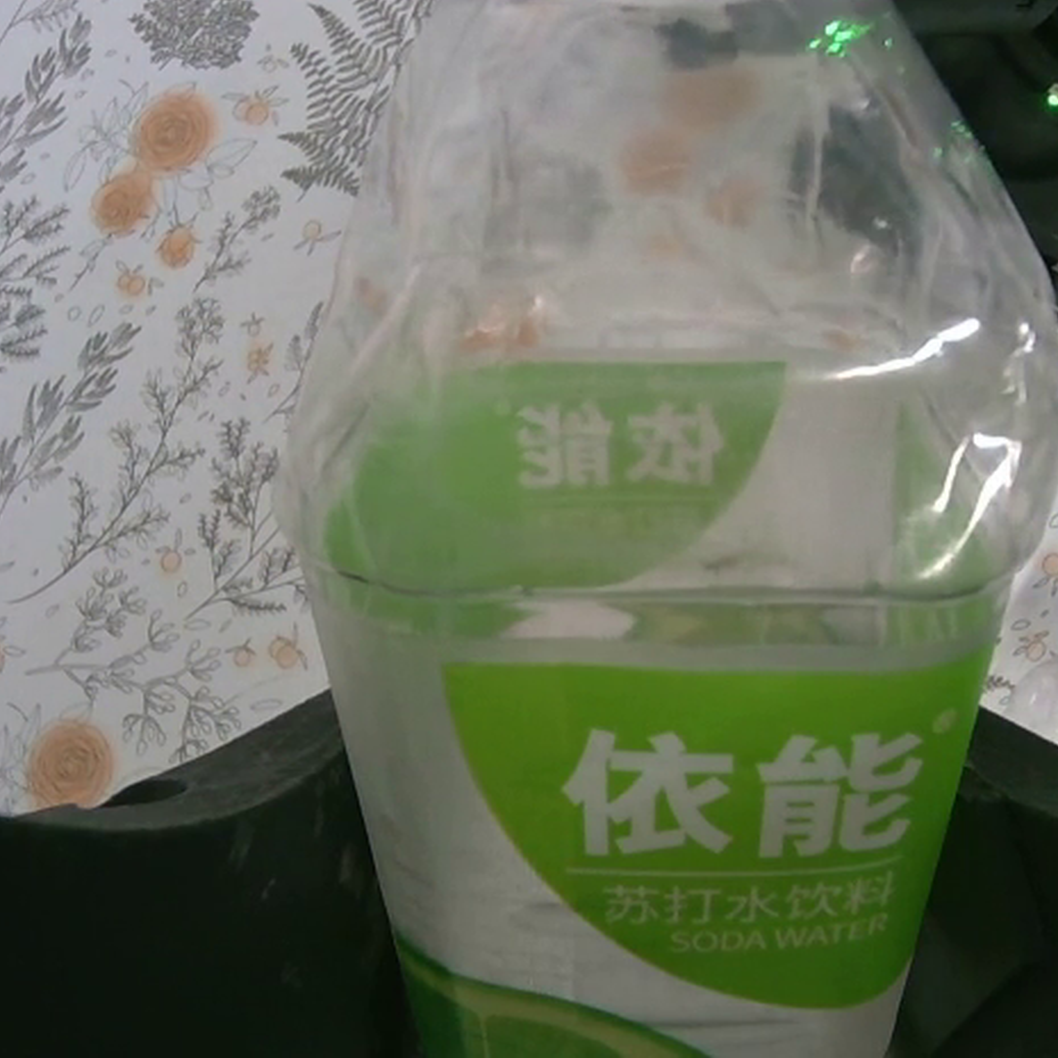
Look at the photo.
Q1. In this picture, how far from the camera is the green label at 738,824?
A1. Around 7 centimetres

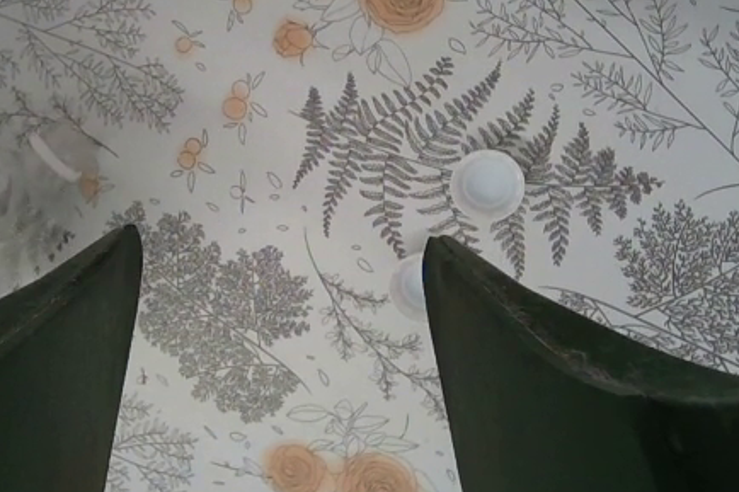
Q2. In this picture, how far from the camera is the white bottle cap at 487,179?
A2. Around 29 centimetres

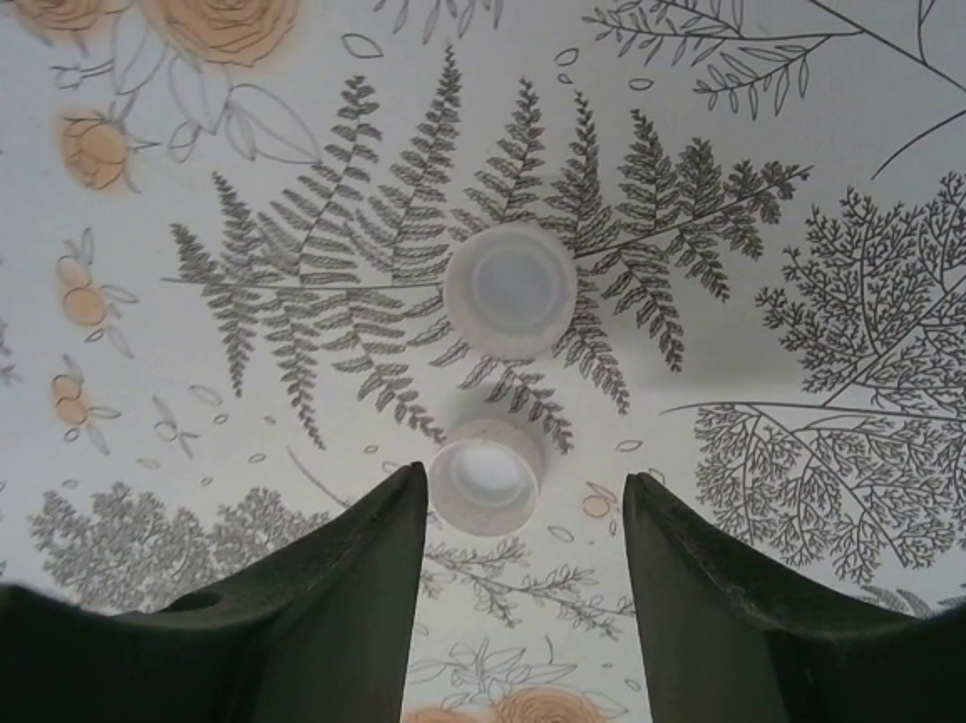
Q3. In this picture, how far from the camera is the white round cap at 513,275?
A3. Around 15 centimetres

